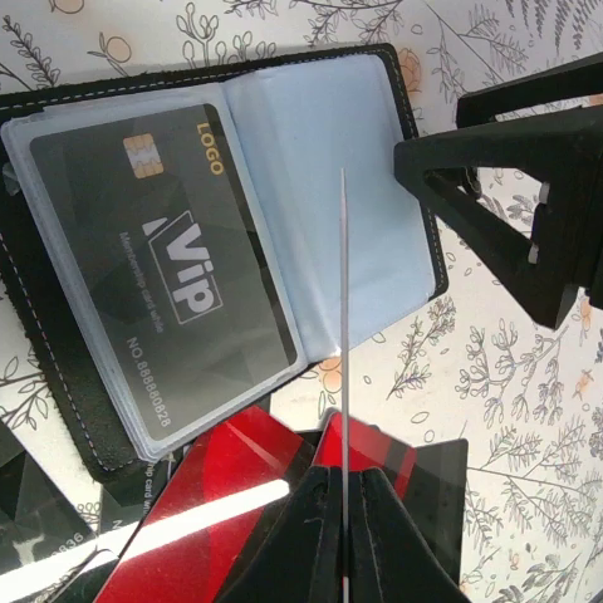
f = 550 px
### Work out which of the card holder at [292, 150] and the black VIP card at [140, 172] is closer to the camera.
The black VIP card.

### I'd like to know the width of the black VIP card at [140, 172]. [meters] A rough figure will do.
I'd estimate 0.05 m.

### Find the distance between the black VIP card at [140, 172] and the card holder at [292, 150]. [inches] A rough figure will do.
Roughly 2 in.

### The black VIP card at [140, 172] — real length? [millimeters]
86 mm end to end.

